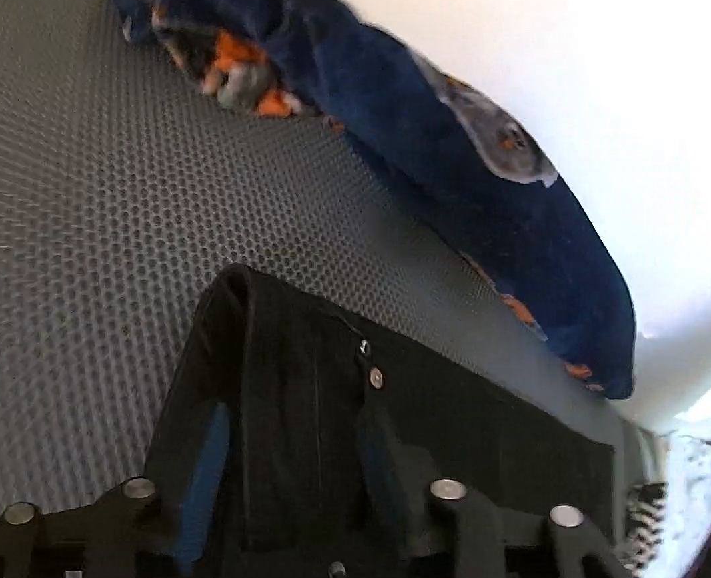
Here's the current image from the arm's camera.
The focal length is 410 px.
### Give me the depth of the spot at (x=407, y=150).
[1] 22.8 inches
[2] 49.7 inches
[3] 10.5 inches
3

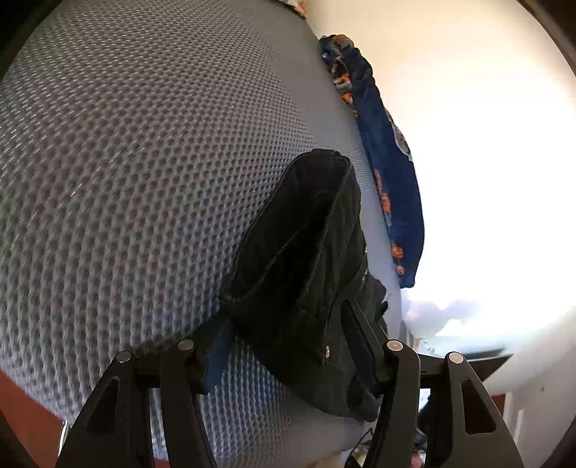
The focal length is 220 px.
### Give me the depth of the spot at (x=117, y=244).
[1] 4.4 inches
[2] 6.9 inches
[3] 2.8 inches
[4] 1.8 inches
3

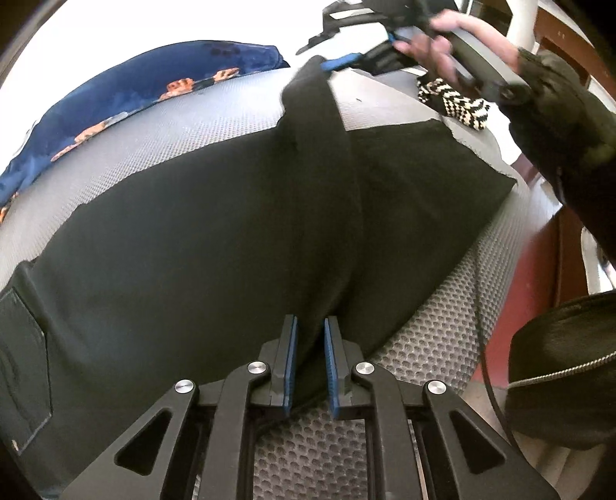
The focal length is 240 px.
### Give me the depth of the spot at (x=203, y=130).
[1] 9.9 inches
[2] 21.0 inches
1

